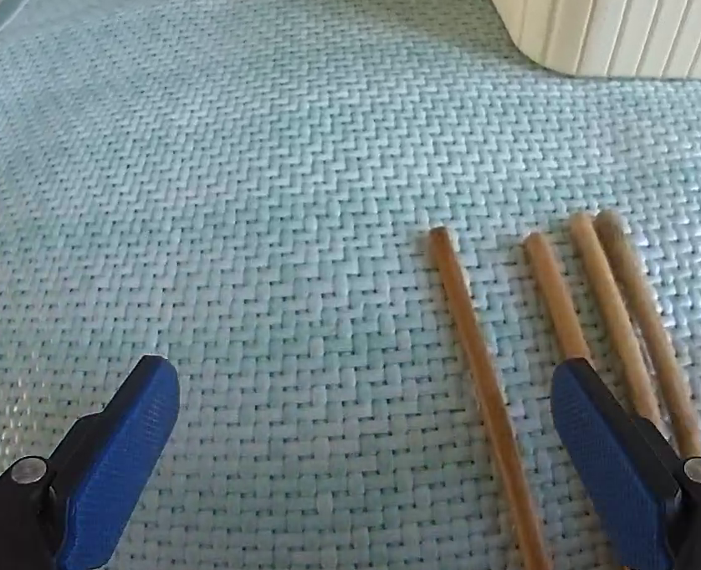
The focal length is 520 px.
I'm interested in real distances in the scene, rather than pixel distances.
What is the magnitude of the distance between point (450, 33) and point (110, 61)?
16.9cm

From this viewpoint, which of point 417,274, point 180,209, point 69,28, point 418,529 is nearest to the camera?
point 418,529

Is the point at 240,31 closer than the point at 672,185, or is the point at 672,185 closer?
the point at 672,185

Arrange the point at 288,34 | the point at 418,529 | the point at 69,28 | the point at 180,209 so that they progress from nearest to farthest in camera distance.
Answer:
the point at 418,529 → the point at 180,209 → the point at 288,34 → the point at 69,28

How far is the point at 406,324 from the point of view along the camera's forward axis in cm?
14.2

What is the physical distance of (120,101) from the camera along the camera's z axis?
20.4cm

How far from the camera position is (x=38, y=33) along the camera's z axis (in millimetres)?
250

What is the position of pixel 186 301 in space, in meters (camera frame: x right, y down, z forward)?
(-0.049, 0.006, 0.151)

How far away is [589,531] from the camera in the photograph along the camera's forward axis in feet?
0.35

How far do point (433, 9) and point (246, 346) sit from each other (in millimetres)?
184

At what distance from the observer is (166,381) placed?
0.11 m

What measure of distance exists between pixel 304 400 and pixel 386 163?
0.278 feet

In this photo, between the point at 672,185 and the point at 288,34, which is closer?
the point at 672,185

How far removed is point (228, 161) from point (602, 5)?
15.3 cm

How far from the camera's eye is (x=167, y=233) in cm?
16.5

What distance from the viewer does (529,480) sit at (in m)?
0.12

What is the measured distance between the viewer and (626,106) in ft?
0.58

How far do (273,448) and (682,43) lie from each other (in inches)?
8.52

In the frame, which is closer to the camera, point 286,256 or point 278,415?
point 278,415

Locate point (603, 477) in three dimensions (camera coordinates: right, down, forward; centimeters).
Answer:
(4.7, 3.8, 8.5)

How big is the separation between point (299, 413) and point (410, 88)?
13.1 centimetres

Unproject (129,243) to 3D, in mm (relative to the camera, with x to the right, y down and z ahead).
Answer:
(-75, -12, 163)

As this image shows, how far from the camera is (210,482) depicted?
123 mm
